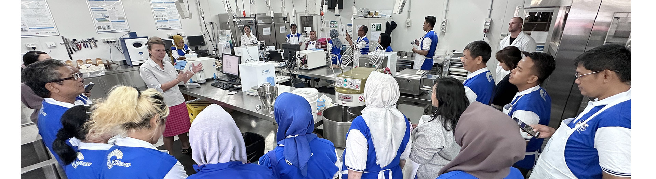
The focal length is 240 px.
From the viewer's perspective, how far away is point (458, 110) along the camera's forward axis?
4.34 feet

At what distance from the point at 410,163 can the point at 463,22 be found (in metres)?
4.84

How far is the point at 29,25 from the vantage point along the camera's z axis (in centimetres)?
399

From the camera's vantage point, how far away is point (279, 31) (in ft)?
24.6

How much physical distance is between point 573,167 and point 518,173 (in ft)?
1.09

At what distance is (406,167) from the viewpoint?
164 cm

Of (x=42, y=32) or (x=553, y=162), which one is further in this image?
(x=42, y=32)

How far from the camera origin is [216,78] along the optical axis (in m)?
3.49

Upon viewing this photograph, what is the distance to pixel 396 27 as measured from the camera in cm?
619

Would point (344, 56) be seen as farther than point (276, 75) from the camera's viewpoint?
No

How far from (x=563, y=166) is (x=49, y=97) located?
290 cm

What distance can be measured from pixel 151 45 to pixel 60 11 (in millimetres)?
3658

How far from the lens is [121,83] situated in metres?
4.52

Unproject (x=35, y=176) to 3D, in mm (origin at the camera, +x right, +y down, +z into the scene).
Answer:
(-2383, 711, 1943)

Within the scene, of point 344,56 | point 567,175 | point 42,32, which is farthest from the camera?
point 42,32

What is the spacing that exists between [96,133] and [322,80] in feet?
16.3

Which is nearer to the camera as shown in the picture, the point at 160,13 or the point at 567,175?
the point at 567,175

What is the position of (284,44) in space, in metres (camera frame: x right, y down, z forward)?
(-0.78, -0.82, 4.30)

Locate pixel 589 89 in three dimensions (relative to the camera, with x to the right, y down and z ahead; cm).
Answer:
(121, 0, 111)

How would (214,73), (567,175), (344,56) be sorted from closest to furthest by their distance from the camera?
1. (567,175)
2. (344,56)
3. (214,73)

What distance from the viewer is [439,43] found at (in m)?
5.73

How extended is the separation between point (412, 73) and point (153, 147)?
8.42 ft

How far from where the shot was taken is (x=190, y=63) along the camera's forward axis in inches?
124
